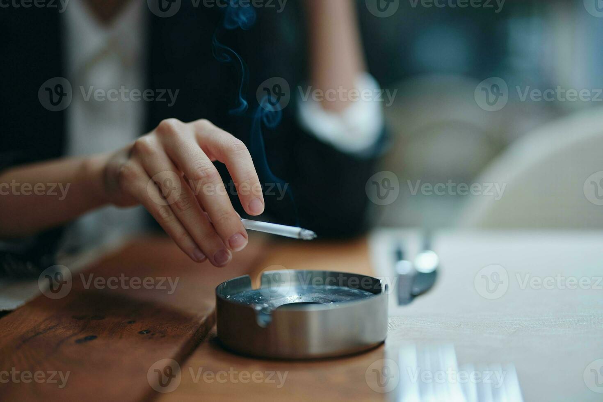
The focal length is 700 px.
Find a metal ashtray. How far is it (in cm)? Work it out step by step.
Position in the image: (301, 314)
Opposite edges: (217, 316), (386, 311)
Span in pixels = √((386 - 217)² + (316 - 311)²) = 169 px
Real span ≈ 10.8 cm
Distance from the camera = focal length · real span / span in pixels = 700 · 10.8 / 169 = 44.7 cm
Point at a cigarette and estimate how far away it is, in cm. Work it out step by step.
Position in the image: (279, 229)
Opposite edges: (241, 220), (316, 236)
Span in pixels = √((316 - 241)² + (236 - 220)²) = 77 px
Real span ≈ 5.7 cm
Distance from the camera = focal length · real span / span in pixels = 700 · 5.7 / 77 = 51.8 cm
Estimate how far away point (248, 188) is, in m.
0.515
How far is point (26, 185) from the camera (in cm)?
74.7
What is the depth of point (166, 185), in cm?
53.8
